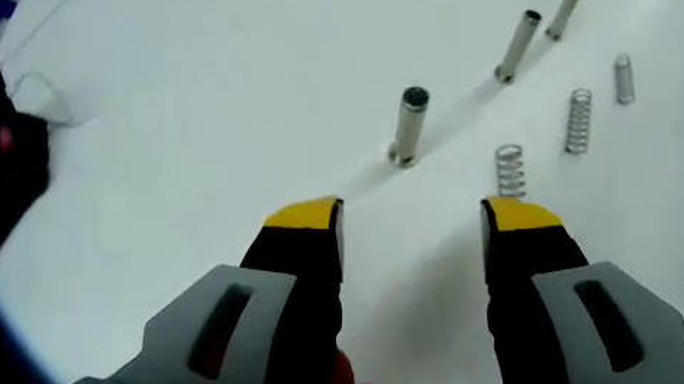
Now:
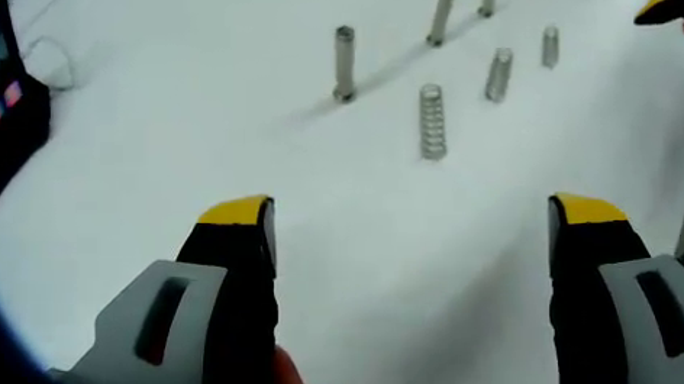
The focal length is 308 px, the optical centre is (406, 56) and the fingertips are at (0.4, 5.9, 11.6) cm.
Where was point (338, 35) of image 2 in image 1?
[405, 102]
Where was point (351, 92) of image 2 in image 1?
[412, 154]
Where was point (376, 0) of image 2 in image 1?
[428, 19]
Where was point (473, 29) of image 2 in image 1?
[543, 59]
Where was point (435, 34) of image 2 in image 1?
[506, 68]
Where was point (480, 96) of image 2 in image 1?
[560, 148]
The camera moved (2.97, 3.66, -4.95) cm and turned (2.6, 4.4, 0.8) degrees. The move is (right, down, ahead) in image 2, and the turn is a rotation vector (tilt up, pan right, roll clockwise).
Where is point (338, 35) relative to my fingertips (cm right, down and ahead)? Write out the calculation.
Match in image 1: (405, 102)
Lens distortion: small
With the camera's turn undone = (405, 102) rotated by (-2.6, -4.4, -0.8) degrees = (382, 117)
Disparity in y = 117 − 35 = 82 px
Pixels from centre = 117 − 56 = 61 px
Depth = (focal length × move down − pixels from centre × move ahead) / disparity = (308 × 3.66 − 61 × (-4.95)) / 82 = (1127.28 − (-301.95)) / 82 = 1429.23 / 82 = 17.4 cm
Right of the camera = (x − centre x) × depth / focal length = (338 − 406) × 17.4 / 308 = -3.8 cm
Down from the camera = (y − centre y) × depth / focal length = (35 − 56) × 17.4 / 308 = -1.2 cm
Offset = (right, down, depth) − fingertips = (-3.8, -1.2, 17.4) − (0.4, 5.9, 11.6) = (-4.2, -7.1, 5.8) cm
Would closing now pinch that exact spot? no
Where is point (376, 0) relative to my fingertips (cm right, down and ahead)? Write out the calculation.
Match in image 1: (428, 19)
Lens distortion: small
With the camera's turn undone = (428, 19) rotated by (-2.6, -4.4, -0.8) degrees = (404, 33)
Disparity in y = 33 − 0 = 33 px
Pixels from centre = 33 − 56 = -23 px
Depth = (focal length × move down − pixels from centre × move ahead) / disparity = (308 × 3.66 − (-23) × (-4.95)) / 33 = (1127.28 − 113.85) / 33 = 1013.43 / 33 = 30.7 cm
Right of the camera = (x − centre x) × depth / focal length = (376 − 406) × 30.7 / 308 = -3.0 cm
Down from the camera = (y − centre y) × depth / focal length = (0 − 56) × 30.7 / 308 = -5.6 cm
Offset = (right, down, depth) − fingertips = (-3.0, -5.6, 30.7) − (0.4, 5.9, 11.6) = (-3.4, -11.5, 19.1) cm
Would closing now pinch that exact spot? no
